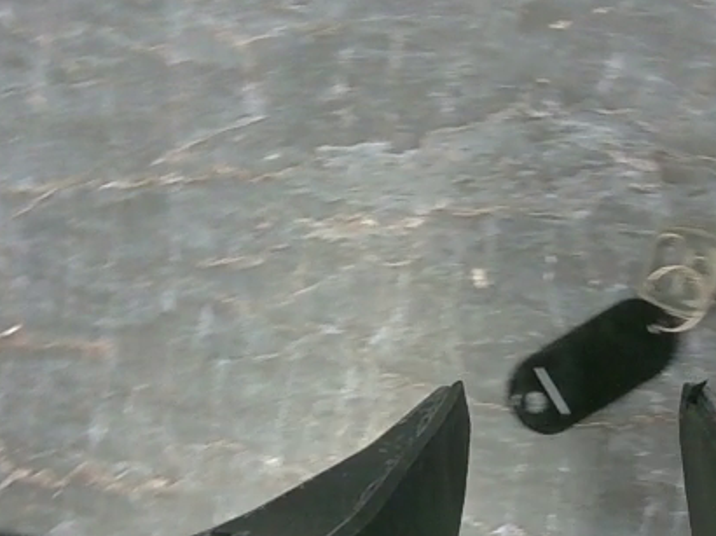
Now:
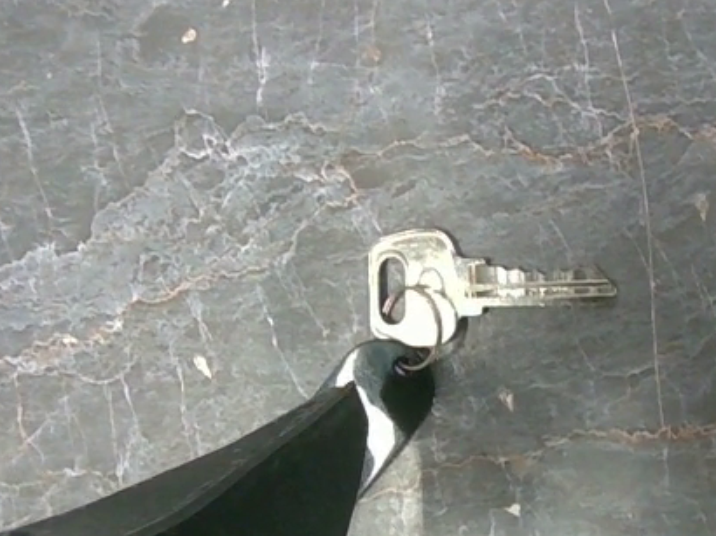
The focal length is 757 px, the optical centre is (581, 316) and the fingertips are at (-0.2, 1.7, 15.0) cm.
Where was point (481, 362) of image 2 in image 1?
out of view
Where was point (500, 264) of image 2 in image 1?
out of view
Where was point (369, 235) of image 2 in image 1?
[657, 218]
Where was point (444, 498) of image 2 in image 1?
[649, 443]
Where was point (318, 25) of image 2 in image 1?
[668, 51]
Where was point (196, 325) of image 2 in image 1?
[485, 243]
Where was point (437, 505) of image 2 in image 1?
[641, 447]
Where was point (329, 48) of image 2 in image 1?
[670, 69]
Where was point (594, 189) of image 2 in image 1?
out of view
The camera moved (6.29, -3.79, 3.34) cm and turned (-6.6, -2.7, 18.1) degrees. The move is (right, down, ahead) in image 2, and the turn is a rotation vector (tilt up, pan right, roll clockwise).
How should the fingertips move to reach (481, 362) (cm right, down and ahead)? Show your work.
Same point in image 1: out of view, so can't triangulate
Estimated depth ≈ 16.3 cm
Right of the camera = (x - centre x) * depth / focal length = (481 - 581) * 16.3 / 757 = -2.2 cm
Down from the camera = (y - centre y) * depth / focal length = (362 - 316) * 16.3 / 757 = 1.0 cm
From the fingertips = (right, down, depth) - fingertips = (-2.2, 1.0, 16.3) - (-0.2, 1.7, 15.0) = (-2.0, -0.7, 1.3) cm
Between the fingers? maybe
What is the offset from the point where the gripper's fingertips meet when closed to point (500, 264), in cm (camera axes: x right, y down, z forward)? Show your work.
Same point in image 1: out of view, so can't triangulate
Estimated depth ≈ 16.1 cm
Right of the camera = (x - centre x) * depth / focal length = (500 - 581) * 16.1 / 757 = -1.7 cm
Down from the camera = (y - centre y) * depth / focal length = (264 - 316) * 16.1 / 757 = -1.1 cm
From the fingertips = (right, down, depth) - fingertips = (-1.7, -1.1, 16.1) - (-0.2, 1.7, 15.0) = (-1.5, -2.8, 1.1) cm
Between the fingers? no
